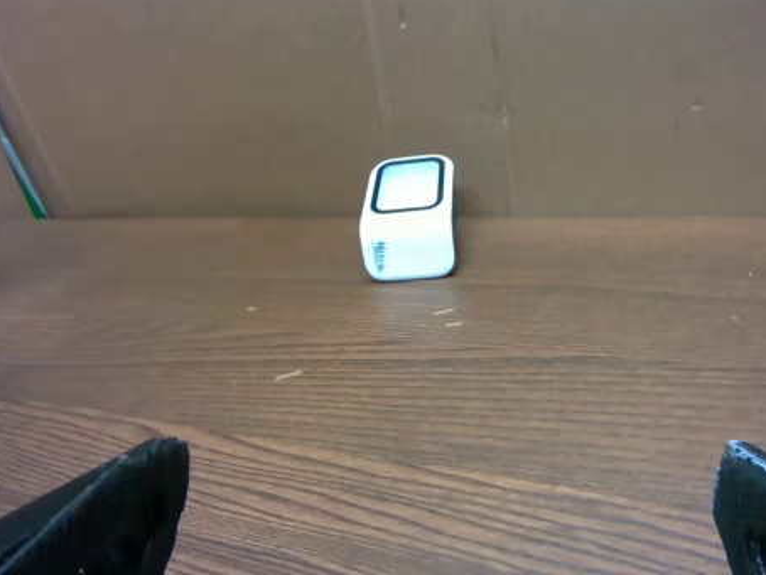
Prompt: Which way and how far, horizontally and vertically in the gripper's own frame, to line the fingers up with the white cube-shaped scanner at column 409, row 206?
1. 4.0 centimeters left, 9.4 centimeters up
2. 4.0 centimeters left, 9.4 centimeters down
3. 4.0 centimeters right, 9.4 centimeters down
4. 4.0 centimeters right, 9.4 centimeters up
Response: 2

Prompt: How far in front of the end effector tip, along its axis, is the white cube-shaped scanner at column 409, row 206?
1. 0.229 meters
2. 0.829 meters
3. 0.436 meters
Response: 3

